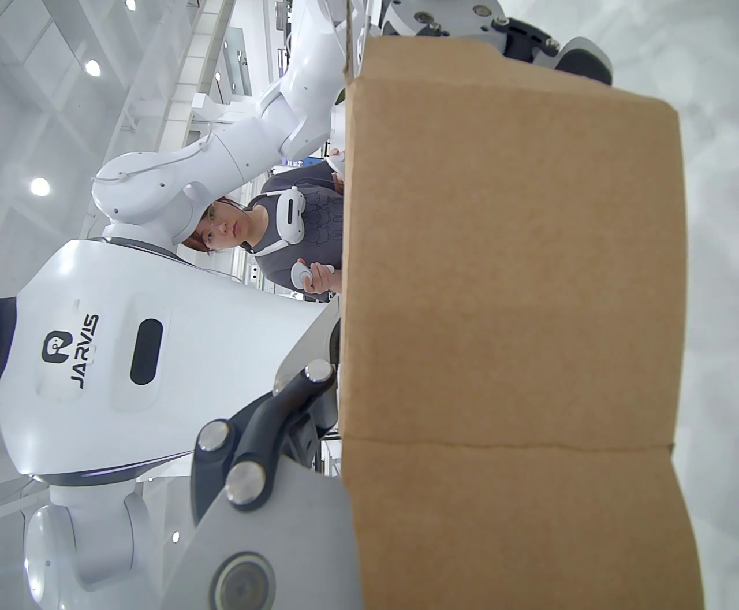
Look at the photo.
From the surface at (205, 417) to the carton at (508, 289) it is 0.366 meters.
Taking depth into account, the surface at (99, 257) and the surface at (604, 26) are 0.579 meters apart.
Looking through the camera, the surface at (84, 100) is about 3.381 meters away.
